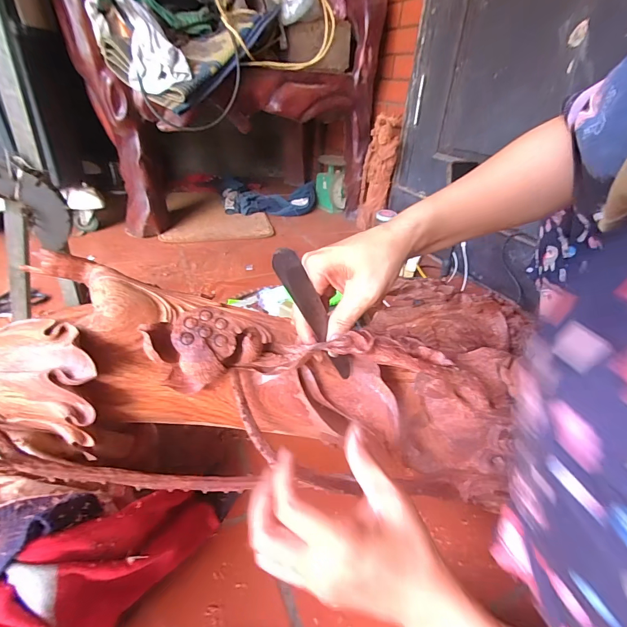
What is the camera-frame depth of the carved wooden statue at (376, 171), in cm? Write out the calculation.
Opposite edges: (391, 114), (364, 230)
Real size across the view ≈ 41.9 cm
Apparent size = √((391 - 364)² + (230 - 114)²) = 119 px
Focal length ≈ 360 px
Distance = focal length × real size / apparent size = 360 × 41.9 / 119 = 126.8 cm
